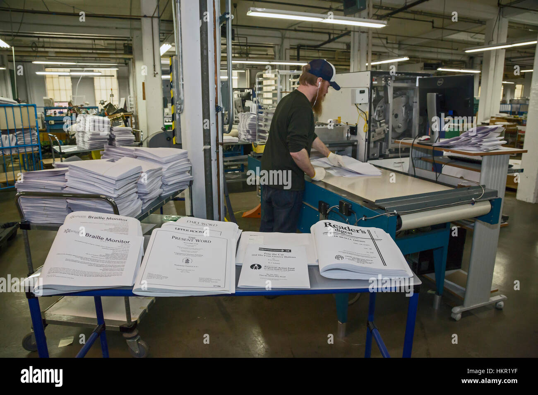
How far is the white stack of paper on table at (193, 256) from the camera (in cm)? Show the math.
Edge pixels: (137, 272), (235, 272)
Physical size ≈ 31.4 cm
Apparent size = 235 − 137 = 98 px
Focal length ≈ 360 px
Distance from the camera = focal length × physical size / apparent size = 360 × 31.4 / 98 = 115.3 cm
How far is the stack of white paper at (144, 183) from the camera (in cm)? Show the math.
Edge pixels: (121, 157), (148, 205)
Physical size ≈ 32.3 cm
Apparent size = √((148 − 121)² + (205 − 157)²) = 55 px
Distance from the camera = focal length × physical size / apparent size = 360 × 32.3 / 55 = 211.4 cm
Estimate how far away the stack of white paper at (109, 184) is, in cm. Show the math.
Edge pixels: (64, 189), (137, 189)
Physical size ≈ 36.6 cm
Apparent size = 137 − 64 = 73 px
Distance from the camera = focal length × physical size / apparent size = 360 × 36.6 / 73 = 180.5 cm
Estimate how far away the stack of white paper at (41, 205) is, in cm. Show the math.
Edge pixels: (42, 169), (42, 223)
Physical size ≈ 27.4 cm
Apparent size = 223 − 169 = 54 px
Distance from the camera = focal length × physical size / apparent size = 360 × 27.4 / 54 = 182.7 cm
